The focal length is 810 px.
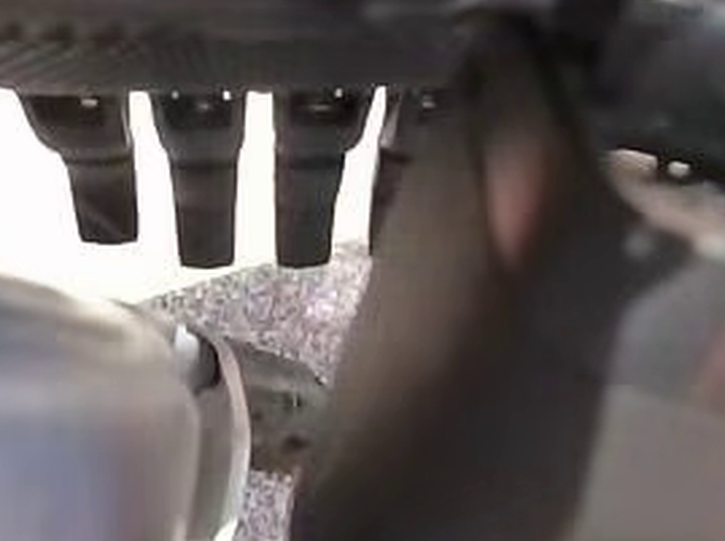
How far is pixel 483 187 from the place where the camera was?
61 millimetres

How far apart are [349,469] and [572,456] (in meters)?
0.03

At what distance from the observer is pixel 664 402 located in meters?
0.06

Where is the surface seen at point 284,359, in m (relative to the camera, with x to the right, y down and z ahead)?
(-0.048, 0.055, 0.491)

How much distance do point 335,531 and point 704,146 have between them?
0.05 metres

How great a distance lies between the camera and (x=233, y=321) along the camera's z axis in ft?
1.62

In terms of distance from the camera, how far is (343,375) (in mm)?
85

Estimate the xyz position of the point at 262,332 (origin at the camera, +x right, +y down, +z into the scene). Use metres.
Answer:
(-0.062, 0.039, 0.497)

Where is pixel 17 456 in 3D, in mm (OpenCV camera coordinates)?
(-47, 26, 107)

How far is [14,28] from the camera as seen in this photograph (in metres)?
0.07

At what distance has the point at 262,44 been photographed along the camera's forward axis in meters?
0.07

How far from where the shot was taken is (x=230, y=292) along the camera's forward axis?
1.638ft

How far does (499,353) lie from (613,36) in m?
0.02

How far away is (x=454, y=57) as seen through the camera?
2.79 inches

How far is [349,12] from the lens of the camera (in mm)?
63

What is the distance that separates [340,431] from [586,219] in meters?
0.04

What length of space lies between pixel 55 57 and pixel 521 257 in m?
0.05

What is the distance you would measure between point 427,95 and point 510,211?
41mm
